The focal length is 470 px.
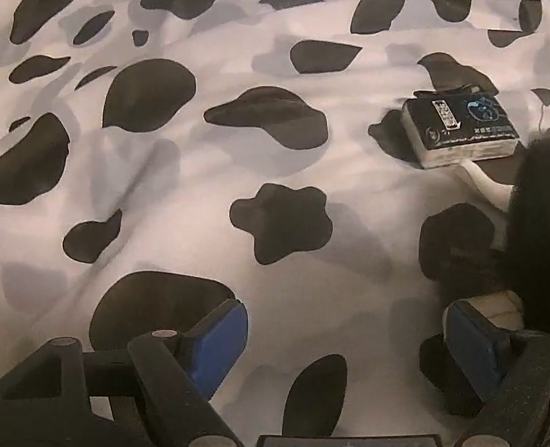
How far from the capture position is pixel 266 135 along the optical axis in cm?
30.6

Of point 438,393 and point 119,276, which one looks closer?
point 438,393

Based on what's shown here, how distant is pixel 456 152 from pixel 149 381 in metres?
0.262

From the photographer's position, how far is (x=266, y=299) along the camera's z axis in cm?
24.4

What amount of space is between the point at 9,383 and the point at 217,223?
7.76 inches

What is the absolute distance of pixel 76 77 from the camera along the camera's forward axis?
0.369 m

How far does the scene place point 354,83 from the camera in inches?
13.18

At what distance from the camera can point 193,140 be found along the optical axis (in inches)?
11.74

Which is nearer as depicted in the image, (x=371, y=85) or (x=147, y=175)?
(x=147, y=175)

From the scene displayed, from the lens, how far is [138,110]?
0.311 meters

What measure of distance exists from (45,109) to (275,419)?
0.276m

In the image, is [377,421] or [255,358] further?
[255,358]

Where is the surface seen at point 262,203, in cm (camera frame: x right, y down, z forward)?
(-0.8, -1.2, 28.4)

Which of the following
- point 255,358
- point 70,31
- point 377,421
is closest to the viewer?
point 377,421

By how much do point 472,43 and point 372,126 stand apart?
145 millimetres

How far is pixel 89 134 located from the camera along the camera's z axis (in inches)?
12.10

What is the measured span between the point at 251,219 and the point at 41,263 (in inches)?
5.38

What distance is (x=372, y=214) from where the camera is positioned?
0.892 feet

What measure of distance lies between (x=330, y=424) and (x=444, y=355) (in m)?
0.070

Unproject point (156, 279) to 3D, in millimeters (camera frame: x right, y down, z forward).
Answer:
(-65, 30, 243)

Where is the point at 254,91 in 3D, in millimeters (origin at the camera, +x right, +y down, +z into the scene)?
(-16, -92, 317)

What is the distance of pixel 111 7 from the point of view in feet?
1.431

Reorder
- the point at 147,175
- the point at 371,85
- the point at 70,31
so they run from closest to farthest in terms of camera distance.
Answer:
the point at 147,175
the point at 371,85
the point at 70,31
